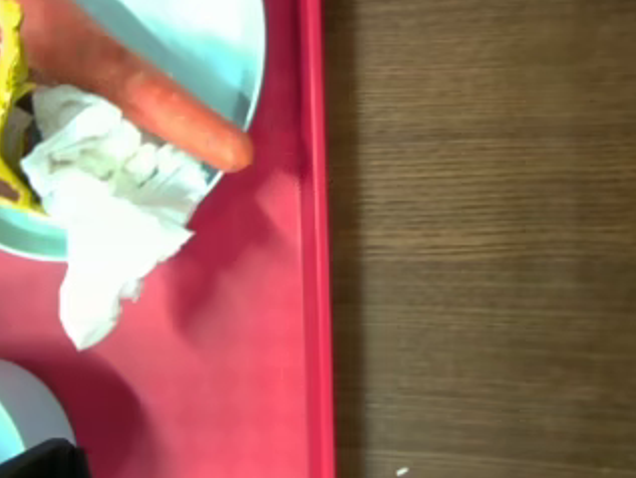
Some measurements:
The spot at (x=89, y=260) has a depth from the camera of 253 mm.
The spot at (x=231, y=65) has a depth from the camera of 292 mm.
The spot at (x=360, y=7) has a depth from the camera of 283 mm.
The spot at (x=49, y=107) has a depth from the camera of 257 mm.
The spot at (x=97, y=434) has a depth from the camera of 316 mm.
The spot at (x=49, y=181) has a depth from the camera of 254 mm.
